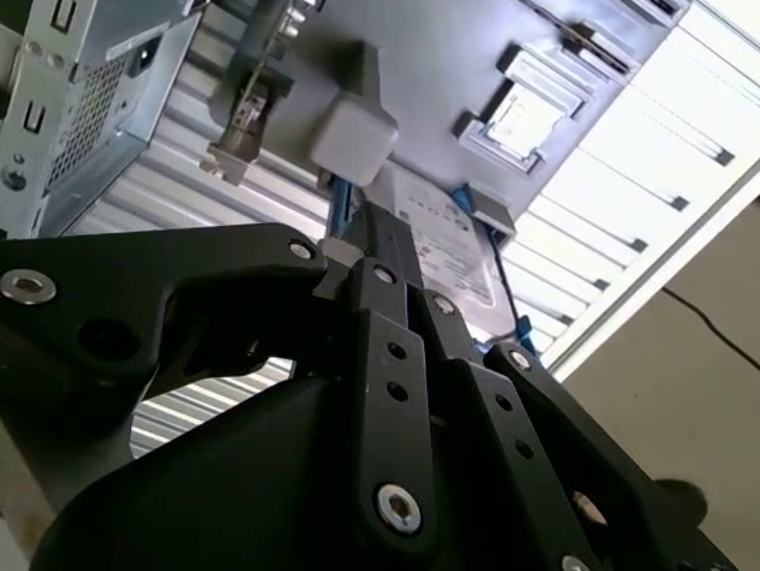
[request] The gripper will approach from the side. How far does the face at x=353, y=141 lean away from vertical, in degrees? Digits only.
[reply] 87
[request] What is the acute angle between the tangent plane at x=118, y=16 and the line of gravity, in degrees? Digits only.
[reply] 1
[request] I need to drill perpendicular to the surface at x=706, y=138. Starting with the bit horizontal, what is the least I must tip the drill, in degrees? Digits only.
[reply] 90
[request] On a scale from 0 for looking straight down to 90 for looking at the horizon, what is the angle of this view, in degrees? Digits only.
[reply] 35
